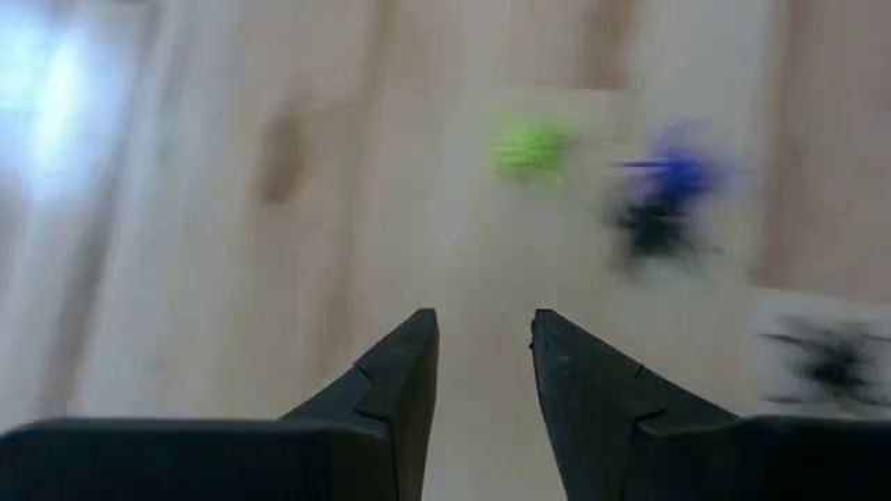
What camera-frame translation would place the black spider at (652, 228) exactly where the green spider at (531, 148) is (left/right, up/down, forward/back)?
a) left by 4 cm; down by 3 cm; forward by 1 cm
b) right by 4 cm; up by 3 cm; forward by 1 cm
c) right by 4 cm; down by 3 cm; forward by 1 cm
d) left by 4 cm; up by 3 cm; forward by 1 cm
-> d
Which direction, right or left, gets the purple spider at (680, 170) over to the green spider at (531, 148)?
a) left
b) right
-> a
